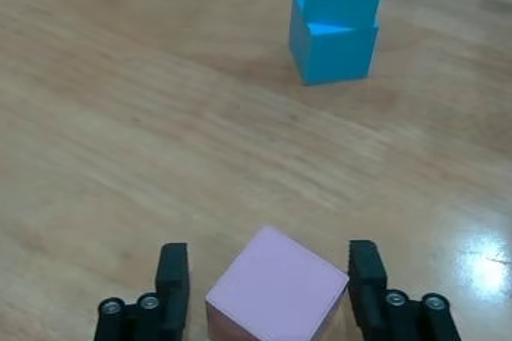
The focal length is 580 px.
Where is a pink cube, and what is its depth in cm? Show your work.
Position in the image: (274, 297)
Opposite edges: (224, 274), (320, 334)
Apparent size = √((320 - 224)² + (334 - 274)²) = 113 px
Real size ≈ 3.1 cm
Distance = focal length · real size / apparent size = 580 · 3.1 / 113 = 15.9 cm
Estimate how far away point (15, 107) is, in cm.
24.9
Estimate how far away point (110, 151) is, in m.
0.233
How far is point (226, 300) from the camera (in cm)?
16.0
